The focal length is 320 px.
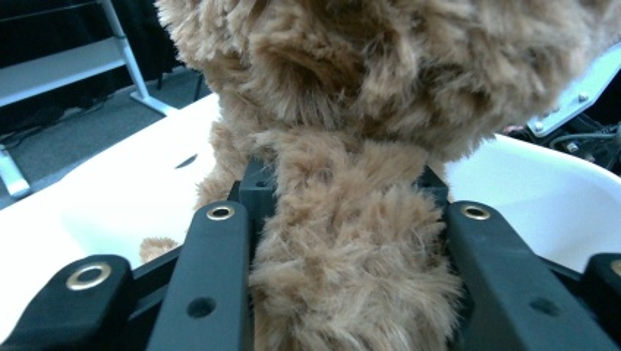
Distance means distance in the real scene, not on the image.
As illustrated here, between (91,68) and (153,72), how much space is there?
329 millimetres

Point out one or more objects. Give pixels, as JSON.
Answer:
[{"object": "white bin", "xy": [110, 198]}]

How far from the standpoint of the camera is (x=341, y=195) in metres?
0.076

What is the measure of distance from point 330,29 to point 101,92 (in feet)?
7.263

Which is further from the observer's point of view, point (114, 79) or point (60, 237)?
point (114, 79)

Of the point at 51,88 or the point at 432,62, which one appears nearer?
the point at 432,62

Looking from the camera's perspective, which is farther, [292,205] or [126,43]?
[126,43]

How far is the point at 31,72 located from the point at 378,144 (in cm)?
197.5

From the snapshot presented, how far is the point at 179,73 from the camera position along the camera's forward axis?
214.0 centimetres

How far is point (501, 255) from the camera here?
0.061m

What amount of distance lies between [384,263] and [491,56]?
0.158ft

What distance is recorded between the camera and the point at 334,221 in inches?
2.93

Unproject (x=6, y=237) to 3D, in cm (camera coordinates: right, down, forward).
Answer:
(-31.9, 6.5, 33.1)

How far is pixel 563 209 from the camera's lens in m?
0.259

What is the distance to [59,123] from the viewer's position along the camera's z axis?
5.597 ft

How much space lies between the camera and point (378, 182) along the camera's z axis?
0.078 metres

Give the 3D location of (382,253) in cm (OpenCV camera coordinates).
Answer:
(1.6, 1.8, 7.1)

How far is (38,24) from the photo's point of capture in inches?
57.41
